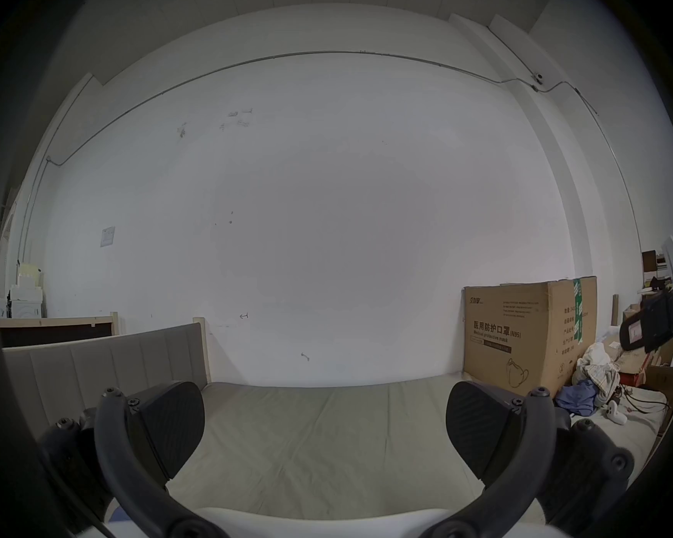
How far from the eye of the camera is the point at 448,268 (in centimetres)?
116.5

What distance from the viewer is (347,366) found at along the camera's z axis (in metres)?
1.087

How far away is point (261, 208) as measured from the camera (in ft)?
3.871

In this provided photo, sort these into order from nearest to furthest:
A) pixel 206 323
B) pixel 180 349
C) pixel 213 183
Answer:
pixel 180 349, pixel 206 323, pixel 213 183

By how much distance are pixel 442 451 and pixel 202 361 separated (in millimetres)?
1190

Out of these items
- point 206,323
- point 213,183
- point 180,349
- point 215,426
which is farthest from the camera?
point 213,183

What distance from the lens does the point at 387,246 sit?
1.170 m

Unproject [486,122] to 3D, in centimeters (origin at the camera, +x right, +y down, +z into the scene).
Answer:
(131.2, -126.9, 131.4)

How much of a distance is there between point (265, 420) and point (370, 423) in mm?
406

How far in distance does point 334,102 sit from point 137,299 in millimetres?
1989

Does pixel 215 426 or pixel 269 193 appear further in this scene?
pixel 269 193

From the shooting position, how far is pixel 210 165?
1.211m

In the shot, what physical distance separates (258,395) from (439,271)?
1.174 meters

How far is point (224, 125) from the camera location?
1253mm

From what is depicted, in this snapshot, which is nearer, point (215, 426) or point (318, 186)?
point (215, 426)

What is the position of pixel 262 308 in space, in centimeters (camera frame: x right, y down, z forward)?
(-39.5, 21.2, 111.5)

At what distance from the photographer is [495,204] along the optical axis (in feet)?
4.010

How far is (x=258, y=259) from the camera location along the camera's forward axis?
45.09 inches

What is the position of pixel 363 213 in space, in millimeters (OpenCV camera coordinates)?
(150, -308, 1188)

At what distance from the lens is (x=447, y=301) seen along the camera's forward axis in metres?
1.143

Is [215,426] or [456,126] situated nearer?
[215,426]

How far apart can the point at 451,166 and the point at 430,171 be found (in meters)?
0.184

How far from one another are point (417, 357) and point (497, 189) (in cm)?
128.2
